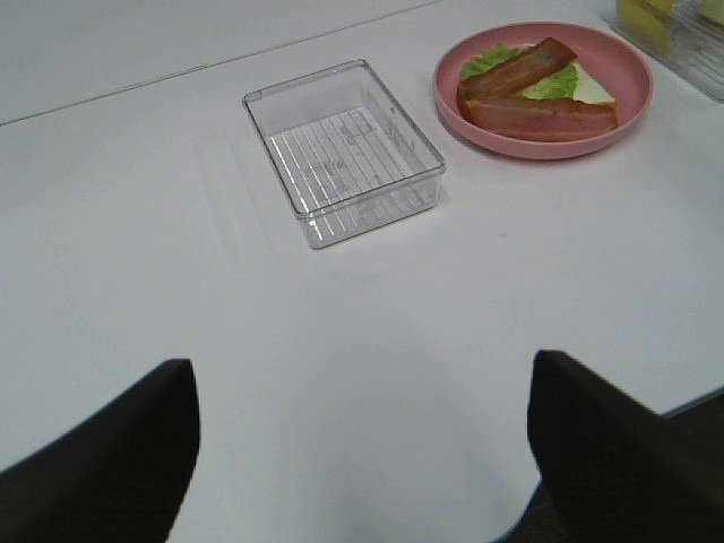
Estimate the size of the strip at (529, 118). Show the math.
Real span ≈ 13.1 cm
Edge pixels: (470, 116), (616, 122)
Apparent span = sqrt((616 - 470)^2 + (122 - 116)^2) = 146 px
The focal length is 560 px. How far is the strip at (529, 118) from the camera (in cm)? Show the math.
Distance from the camera = focal length * real span / apparent span = 560 * 13.1 / 146 = 50.2 cm
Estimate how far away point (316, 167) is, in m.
0.547
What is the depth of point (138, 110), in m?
0.638
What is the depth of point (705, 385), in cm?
36.9
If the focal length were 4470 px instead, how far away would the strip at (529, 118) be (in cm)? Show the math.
Distance from the camera = focal length * real span / apparent span = 4470 * 13.1 / 146 = 401.1 cm
